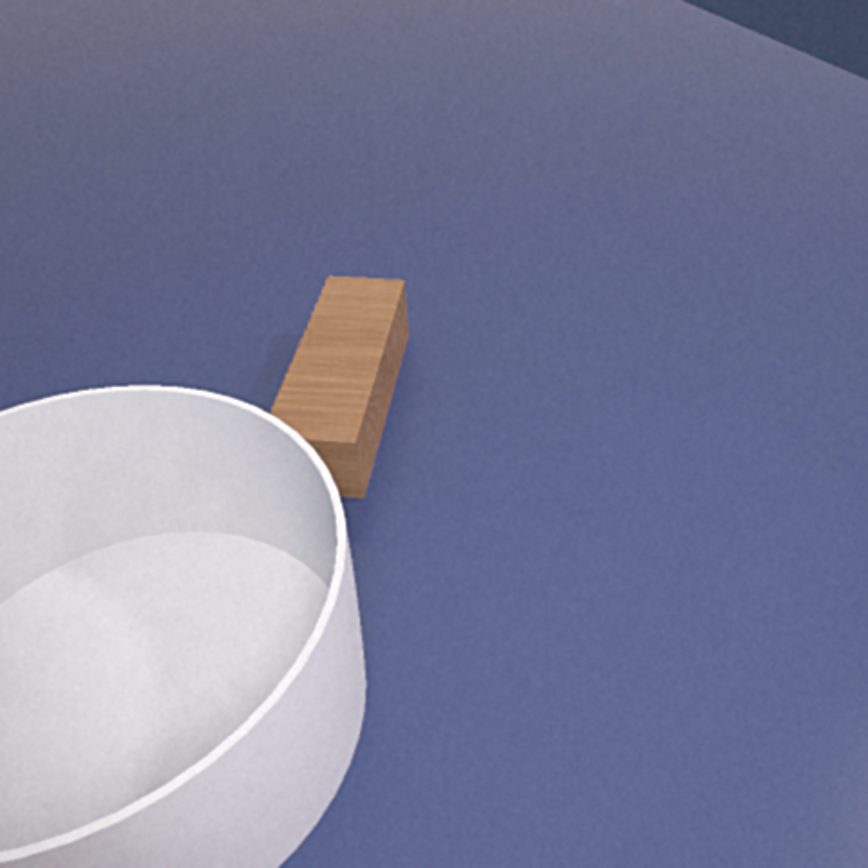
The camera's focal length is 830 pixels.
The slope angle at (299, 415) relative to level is 0 deg.
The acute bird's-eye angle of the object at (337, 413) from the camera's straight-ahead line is 11 deg.
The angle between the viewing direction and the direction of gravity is 47 deg.
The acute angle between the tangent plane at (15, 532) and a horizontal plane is 88 deg.
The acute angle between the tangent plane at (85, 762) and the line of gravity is 90 deg.
